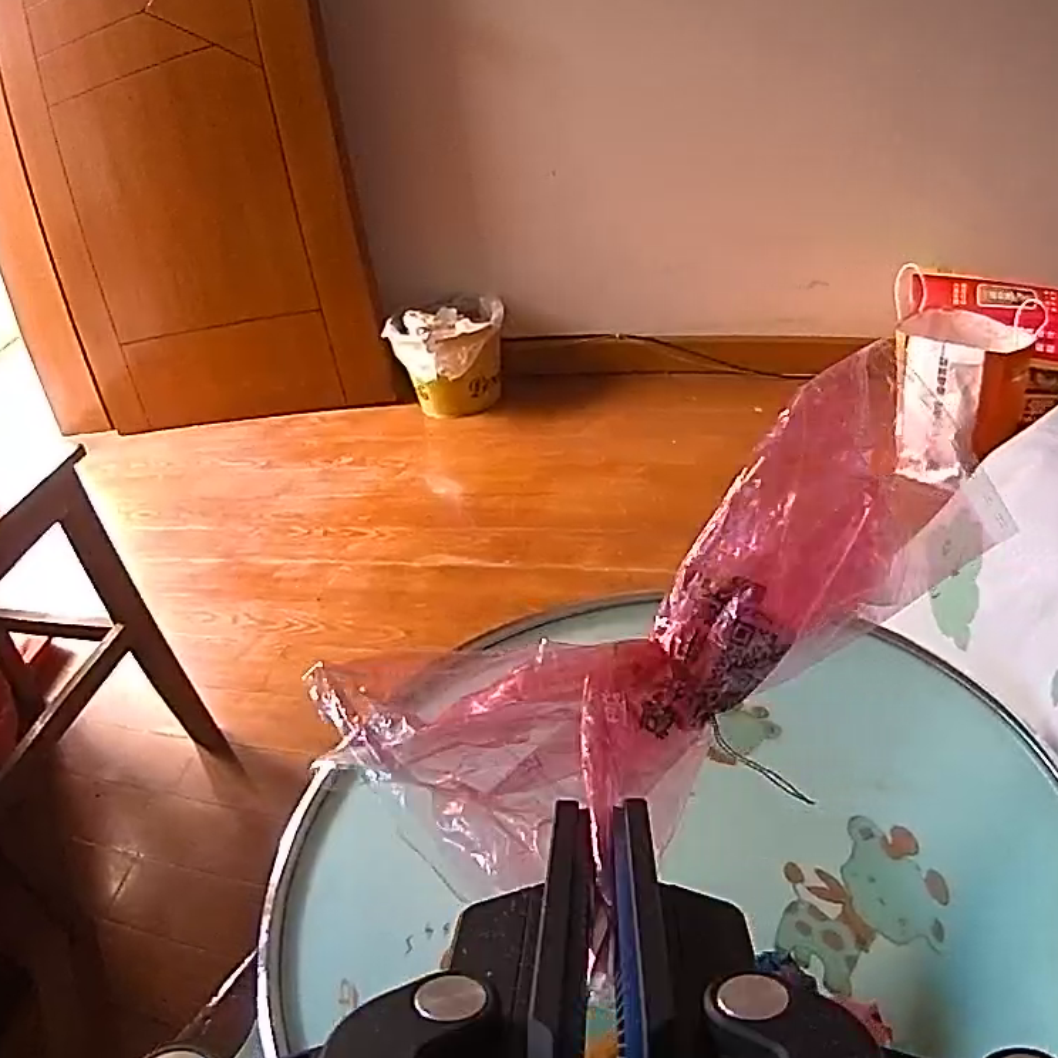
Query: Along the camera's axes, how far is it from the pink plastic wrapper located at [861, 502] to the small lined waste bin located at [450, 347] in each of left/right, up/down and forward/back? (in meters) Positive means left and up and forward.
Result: (0.326, 0.488, 1.472)
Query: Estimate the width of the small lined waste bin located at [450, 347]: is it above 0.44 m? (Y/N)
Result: N
